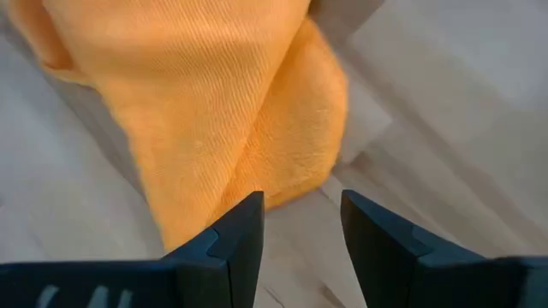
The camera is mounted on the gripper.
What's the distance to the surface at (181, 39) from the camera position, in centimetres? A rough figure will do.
14 centimetres
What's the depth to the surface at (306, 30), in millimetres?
157 millimetres
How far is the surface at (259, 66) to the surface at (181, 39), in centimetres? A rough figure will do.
4 centimetres
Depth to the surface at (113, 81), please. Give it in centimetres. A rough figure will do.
16 centimetres
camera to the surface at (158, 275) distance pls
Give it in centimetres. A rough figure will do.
3 centimetres
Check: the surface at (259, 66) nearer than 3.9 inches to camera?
no
